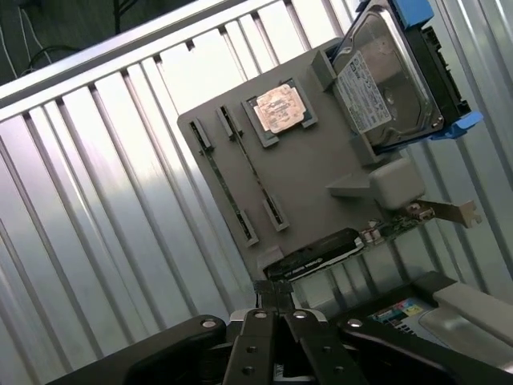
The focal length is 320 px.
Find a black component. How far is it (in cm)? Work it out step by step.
Position in the image: (329, 250)
Edge pixels: (267, 277), (358, 238)
Size in pixels = sqrt((358 - 267)^2 + (277 - 238)^2) = 99 px
True size ≈ 8.8 cm
Distance from the camera = focal length * true size / size in pixels = 320 * 8.8 / 99 = 28.4 cm
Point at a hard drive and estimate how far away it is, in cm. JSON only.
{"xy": [387, 98], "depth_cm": 24.6}
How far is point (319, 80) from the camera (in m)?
0.345
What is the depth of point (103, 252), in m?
0.354
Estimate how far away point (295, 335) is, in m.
0.094
